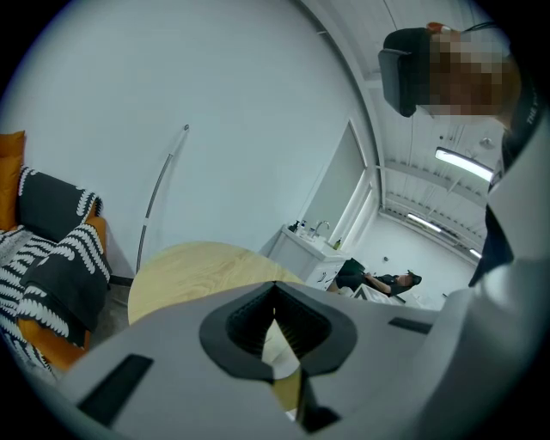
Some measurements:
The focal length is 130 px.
(1) the spot at 388,231 vs the spot at 211,166, which is further away
Solution: the spot at 388,231
(2) Can you tell how far the spot at 309,140 is from the camera?
Solution: about 38.9 inches
(3) What's the camera depth reading for the spot at 165,226?
Solution: about 24.4 inches
(4) Please report the distance between the lens and the spot at 198,273.
Solution: about 12.3 inches
(5) Estimate the distance between the camera and the spot at 369,232.
Solution: about 158.3 inches
(6) How far off is the spot at 212,155 from the spot at 309,140?
Solution: about 31.5 inches
(7) How far is the spot at 212,155 from me, looking through this camera?
Solution: about 25.0 inches
